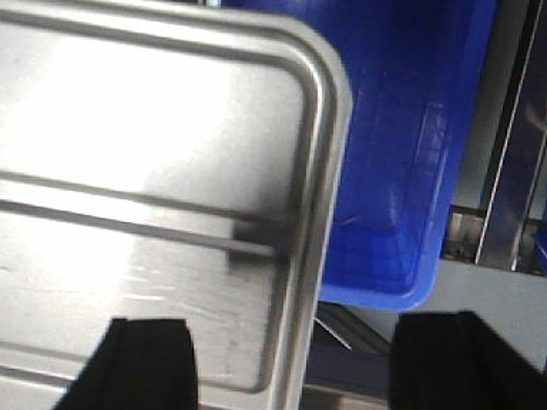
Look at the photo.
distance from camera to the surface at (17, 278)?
~6.6 inches.
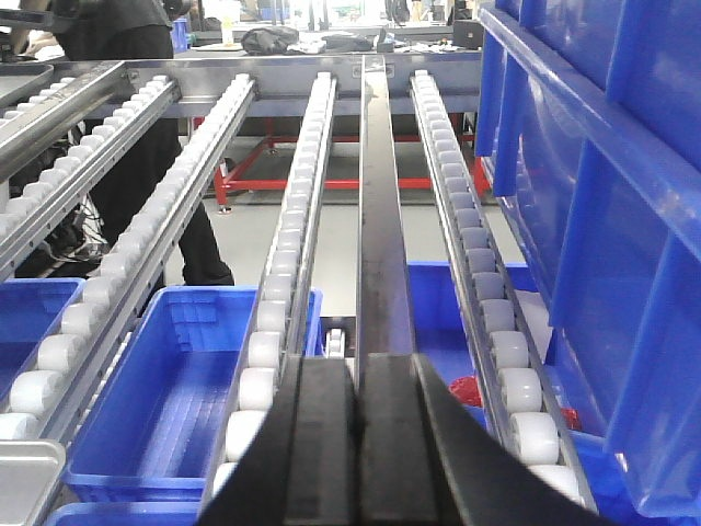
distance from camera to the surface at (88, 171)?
~25.6 inches.
